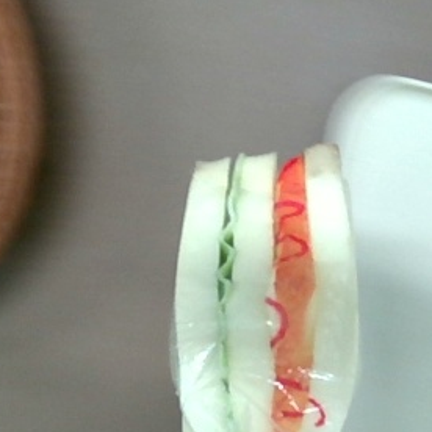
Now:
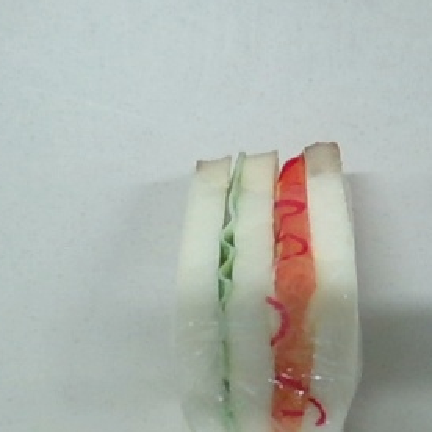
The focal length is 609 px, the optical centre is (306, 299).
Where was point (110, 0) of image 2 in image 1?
out of view
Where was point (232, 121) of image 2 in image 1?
out of view
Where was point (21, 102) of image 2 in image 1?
out of view
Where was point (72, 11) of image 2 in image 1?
out of view
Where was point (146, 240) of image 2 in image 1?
out of view
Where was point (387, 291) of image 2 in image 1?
out of view
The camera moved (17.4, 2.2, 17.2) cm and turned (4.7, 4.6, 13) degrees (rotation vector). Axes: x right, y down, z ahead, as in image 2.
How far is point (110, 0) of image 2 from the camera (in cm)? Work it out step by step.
Same point in image 1: out of view, so can't triangulate
Depth by eye ≈ 21.0 cm
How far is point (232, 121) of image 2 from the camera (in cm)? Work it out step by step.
Same point in image 1: out of view, so can't triangulate
Depth by eye ≈ 21.8 cm
